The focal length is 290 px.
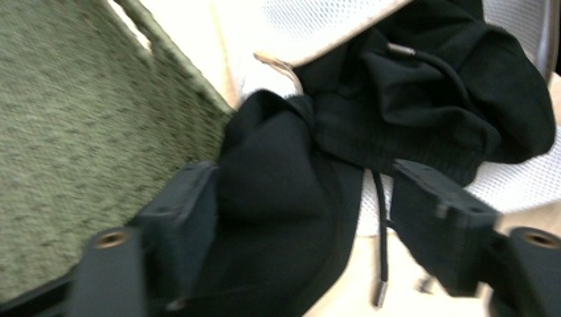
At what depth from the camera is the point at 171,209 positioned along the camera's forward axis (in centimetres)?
6.7

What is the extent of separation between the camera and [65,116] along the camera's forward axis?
0.23 m

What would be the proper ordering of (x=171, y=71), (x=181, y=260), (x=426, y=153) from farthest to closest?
1. (x=426, y=153)
2. (x=171, y=71)
3. (x=181, y=260)

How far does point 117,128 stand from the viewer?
0.766 ft

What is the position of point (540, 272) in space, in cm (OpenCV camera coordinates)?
(4.8, 2.1, 5.3)

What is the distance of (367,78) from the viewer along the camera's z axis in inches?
8.26

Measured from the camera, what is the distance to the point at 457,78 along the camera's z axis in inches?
7.31

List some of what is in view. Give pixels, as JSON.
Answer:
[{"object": "black garment", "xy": [278, 198]}]

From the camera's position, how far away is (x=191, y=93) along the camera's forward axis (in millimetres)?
147

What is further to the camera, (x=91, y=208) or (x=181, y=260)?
(x=91, y=208)

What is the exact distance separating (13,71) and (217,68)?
16.7cm

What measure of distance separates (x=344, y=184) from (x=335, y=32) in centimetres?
11.6

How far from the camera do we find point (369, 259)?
231mm

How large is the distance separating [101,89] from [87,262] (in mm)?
239

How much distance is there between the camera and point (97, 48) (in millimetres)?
264

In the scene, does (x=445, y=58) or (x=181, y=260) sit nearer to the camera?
(x=181, y=260)

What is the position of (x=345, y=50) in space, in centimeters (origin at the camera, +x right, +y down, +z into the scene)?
(5.0, -8.3, 22.0)

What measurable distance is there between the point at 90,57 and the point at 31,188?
4.97 inches
